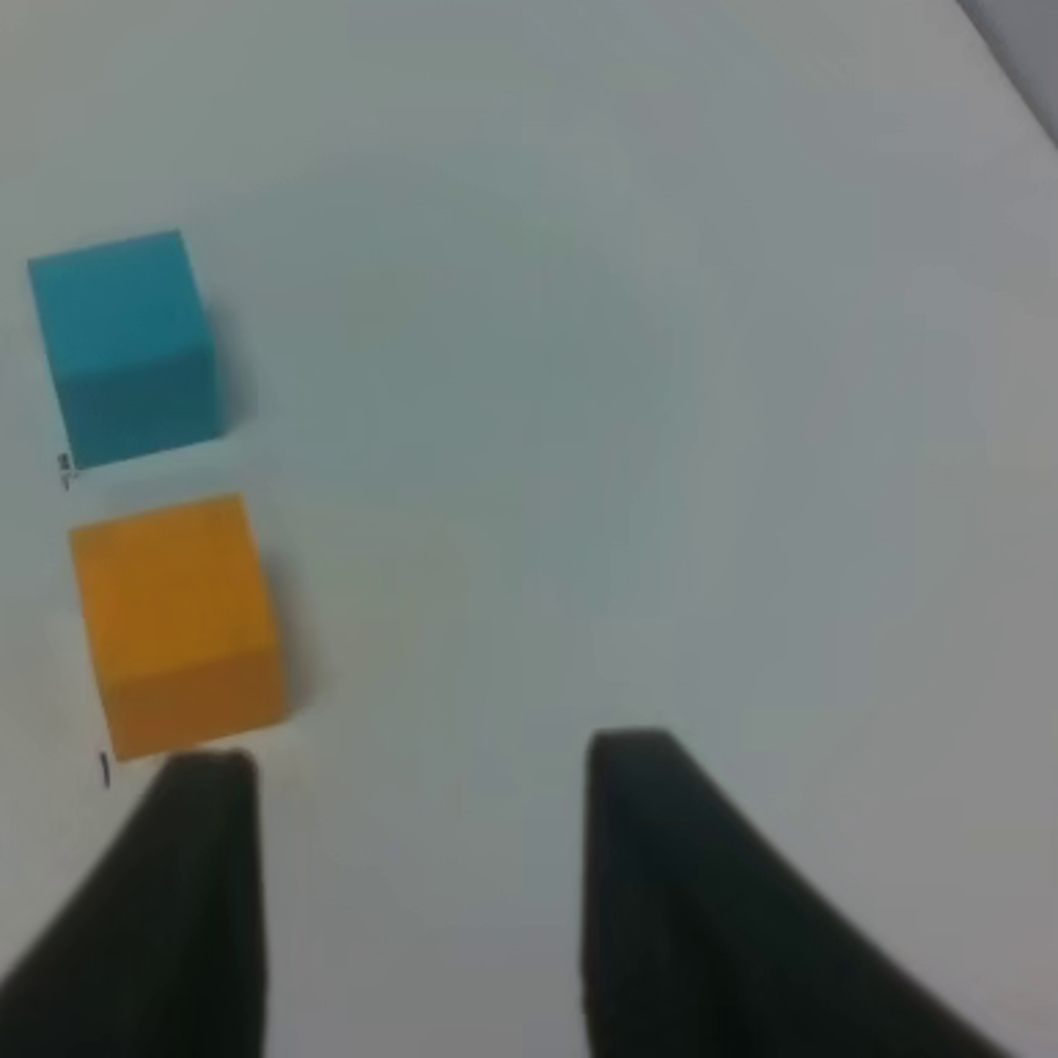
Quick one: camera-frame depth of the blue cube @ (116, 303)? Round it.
Roughly 42cm
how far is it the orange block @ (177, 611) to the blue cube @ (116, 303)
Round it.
Roughly 9cm
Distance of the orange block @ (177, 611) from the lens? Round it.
Roughly 37cm
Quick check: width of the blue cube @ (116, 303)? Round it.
Roughly 4cm
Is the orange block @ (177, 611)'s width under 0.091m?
Yes
